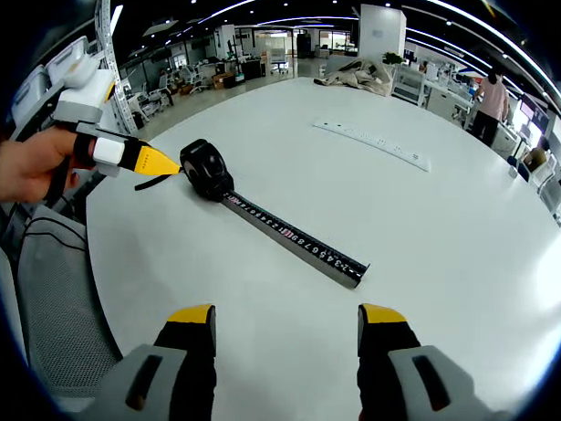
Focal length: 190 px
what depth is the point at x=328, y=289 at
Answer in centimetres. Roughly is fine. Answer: Its depth is about 19 centimetres.
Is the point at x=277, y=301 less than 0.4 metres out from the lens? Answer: Yes
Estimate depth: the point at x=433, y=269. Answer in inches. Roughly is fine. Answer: The camera is 7 inches from the point at x=433, y=269.
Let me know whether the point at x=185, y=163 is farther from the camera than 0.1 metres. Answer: Yes
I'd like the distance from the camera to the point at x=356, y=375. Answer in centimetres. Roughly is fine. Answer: Somewhere near 13 centimetres.
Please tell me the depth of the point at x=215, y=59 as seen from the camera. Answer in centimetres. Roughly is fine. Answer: About 380 centimetres from the camera.
